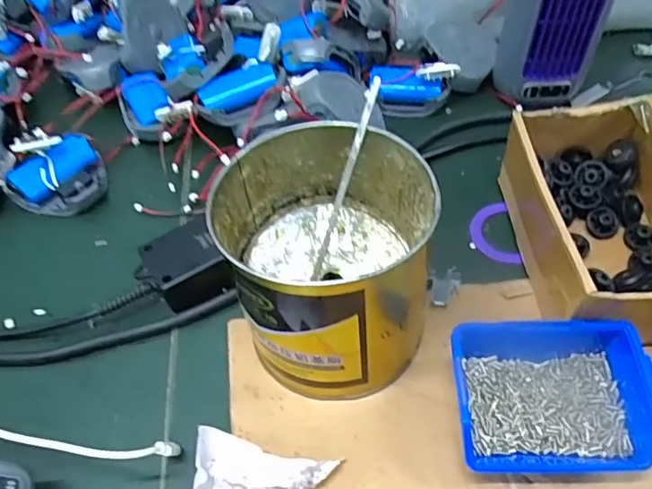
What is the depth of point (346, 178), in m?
0.327
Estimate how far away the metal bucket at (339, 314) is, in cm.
34.3
